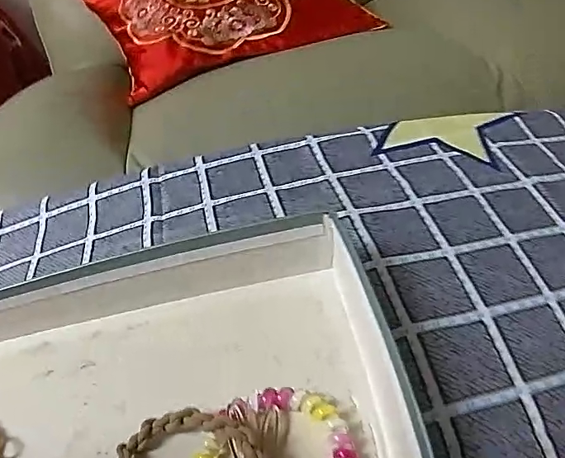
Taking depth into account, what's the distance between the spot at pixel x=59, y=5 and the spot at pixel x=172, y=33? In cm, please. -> 38.8 cm
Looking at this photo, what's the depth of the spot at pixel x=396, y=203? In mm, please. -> 290 mm
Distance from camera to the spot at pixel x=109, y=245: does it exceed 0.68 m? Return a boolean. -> false
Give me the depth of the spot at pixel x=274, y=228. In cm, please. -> 23.5 cm
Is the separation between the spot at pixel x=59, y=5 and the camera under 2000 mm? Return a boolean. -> true
